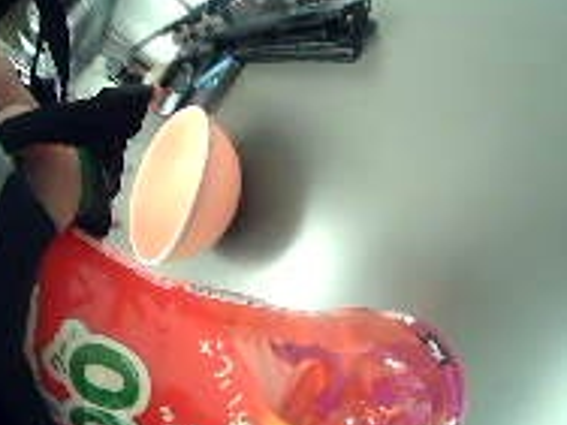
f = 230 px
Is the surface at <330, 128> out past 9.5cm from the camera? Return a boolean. True
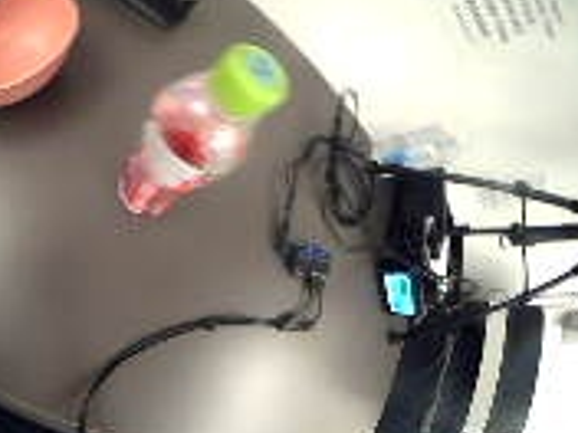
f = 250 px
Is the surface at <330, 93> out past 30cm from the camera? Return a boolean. True
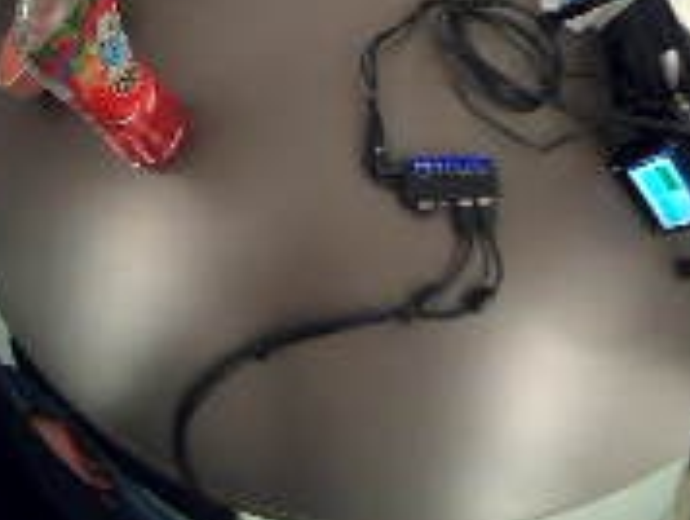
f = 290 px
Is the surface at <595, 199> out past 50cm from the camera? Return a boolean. False
